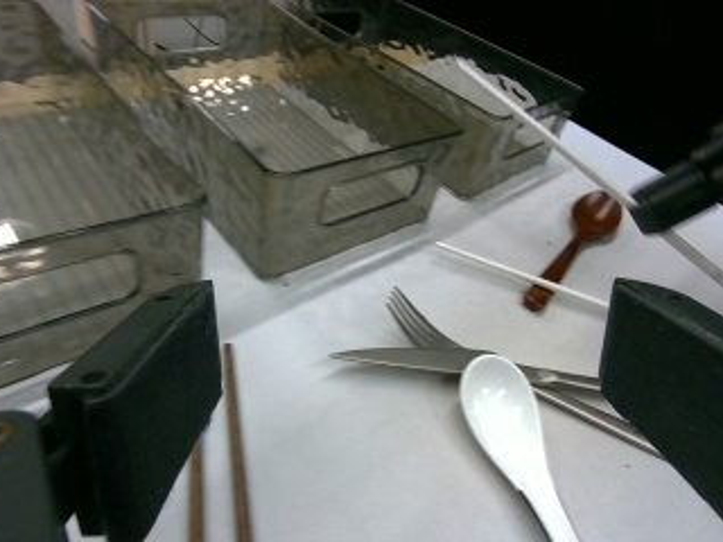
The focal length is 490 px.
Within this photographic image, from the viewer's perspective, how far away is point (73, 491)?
64 mm

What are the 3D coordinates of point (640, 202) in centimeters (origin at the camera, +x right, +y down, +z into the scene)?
(16.3, -4.0, 28.1)

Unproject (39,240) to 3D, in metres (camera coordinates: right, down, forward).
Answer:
(-0.117, -0.011, 0.180)

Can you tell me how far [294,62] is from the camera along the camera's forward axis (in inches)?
17.93

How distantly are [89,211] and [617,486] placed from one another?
0.339 meters

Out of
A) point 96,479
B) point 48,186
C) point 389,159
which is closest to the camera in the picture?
point 96,479

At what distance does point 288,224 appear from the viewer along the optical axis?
10.71 inches

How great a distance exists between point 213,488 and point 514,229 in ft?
0.966

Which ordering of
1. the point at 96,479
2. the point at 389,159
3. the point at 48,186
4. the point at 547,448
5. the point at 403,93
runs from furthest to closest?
1. the point at 403,93
2. the point at 48,186
3. the point at 389,159
4. the point at 547,448
5. the point at 96,479

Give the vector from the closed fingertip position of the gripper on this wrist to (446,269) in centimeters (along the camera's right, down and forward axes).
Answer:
(4.7, -0.8, 22.8)

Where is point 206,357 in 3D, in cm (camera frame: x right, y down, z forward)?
(-2.8, 1.6, 9.1)

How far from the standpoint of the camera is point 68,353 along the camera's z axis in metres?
0.225

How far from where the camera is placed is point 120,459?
0.212 feet

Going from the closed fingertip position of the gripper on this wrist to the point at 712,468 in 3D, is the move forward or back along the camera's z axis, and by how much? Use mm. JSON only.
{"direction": "back", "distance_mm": 42}

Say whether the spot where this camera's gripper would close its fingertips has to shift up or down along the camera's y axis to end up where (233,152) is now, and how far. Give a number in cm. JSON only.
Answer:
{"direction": "up", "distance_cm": 7.2}

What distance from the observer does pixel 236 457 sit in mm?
215

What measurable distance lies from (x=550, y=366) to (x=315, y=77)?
31.1 centimetres

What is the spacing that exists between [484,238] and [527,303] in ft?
0.240

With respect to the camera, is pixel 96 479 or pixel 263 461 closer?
pixel 96 479

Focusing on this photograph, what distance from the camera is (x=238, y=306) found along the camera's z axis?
0.279m

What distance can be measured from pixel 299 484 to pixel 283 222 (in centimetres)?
13.3

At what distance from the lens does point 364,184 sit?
1.096ft

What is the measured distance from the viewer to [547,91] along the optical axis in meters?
0.473

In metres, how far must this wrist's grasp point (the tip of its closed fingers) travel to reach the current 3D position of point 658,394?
0.051

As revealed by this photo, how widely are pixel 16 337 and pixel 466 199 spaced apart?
324mm

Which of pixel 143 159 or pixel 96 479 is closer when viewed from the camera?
pixel 96 479

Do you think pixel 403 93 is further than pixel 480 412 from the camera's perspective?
Yes
